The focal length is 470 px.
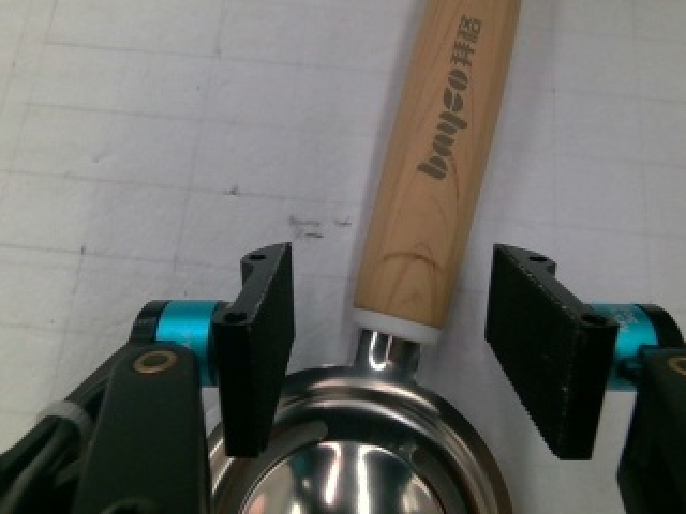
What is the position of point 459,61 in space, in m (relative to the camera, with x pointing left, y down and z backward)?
(-0.026, -0.044, -0.105)

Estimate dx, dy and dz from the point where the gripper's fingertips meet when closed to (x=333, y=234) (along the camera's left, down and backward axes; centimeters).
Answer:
(1.3, -1.3, -0.6)

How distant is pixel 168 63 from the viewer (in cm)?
12.9

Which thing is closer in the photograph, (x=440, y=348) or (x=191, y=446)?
(x=191, y=446)

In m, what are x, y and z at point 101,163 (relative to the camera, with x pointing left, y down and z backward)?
(0.064, -0.025, -0.123)

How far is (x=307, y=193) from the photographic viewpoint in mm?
121

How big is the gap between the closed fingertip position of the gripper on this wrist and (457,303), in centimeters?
1.8

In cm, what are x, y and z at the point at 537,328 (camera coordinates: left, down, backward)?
(-3.2, 1.2, -7.7)

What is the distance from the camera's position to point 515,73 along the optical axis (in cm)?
13.0

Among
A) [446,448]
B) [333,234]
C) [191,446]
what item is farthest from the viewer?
[333,234]

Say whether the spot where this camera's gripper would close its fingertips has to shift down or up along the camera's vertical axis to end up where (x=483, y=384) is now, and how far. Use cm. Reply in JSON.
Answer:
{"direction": "down", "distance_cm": 2.3}

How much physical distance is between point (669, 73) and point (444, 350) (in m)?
0.103

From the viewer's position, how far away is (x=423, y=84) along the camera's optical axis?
10.5 centimetres

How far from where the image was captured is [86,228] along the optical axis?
0.119 m

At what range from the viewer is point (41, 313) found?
0.376ft

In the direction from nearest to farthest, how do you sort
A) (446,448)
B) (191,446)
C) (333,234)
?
(191,446) → (446,448) → (333,234)

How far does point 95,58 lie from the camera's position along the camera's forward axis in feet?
0.425

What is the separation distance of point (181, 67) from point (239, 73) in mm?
16

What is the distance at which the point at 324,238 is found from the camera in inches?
4.68

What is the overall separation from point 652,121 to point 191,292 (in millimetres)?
132

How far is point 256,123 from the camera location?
0.126 meters

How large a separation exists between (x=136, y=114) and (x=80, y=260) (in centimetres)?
4.2

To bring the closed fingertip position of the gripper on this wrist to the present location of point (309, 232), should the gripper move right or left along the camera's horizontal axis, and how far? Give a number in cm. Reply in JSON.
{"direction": "left", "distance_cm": 1.9}

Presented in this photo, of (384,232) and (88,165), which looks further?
(88,165)

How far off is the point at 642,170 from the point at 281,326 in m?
0.106

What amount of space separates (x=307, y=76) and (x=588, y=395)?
0.104 m

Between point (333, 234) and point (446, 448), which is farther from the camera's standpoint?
point (333, 234)
